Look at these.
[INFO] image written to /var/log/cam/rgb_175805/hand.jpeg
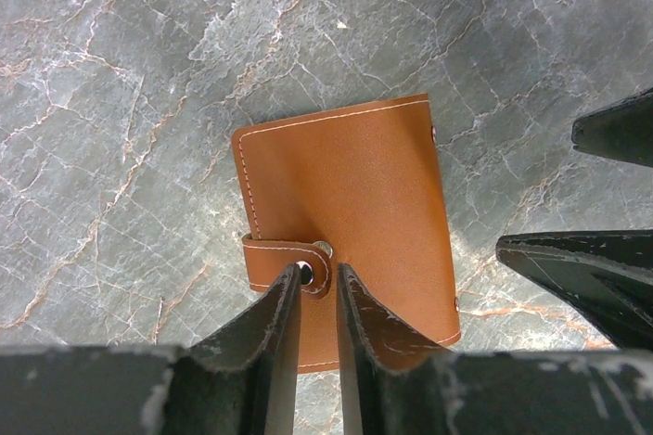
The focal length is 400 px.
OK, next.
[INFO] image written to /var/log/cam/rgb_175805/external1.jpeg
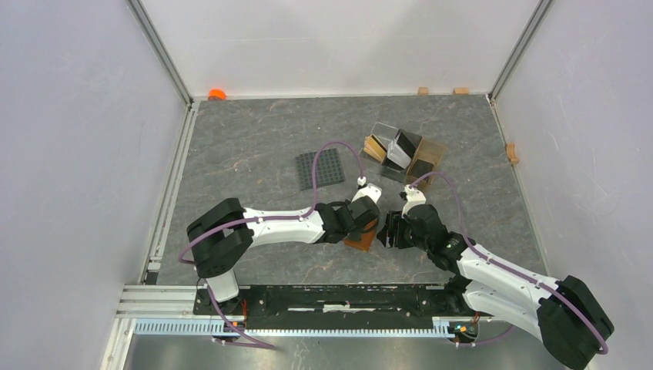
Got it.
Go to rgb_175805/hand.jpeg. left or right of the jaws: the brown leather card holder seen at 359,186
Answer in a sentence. For alignment with the brown leather card holder seen at 359,186, the direction of travel is right.
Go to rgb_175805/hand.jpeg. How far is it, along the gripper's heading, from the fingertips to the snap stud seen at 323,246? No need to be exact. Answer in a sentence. For the fingertips to be even with the snap stud seen at 323,246, the arm must advance 12mm.
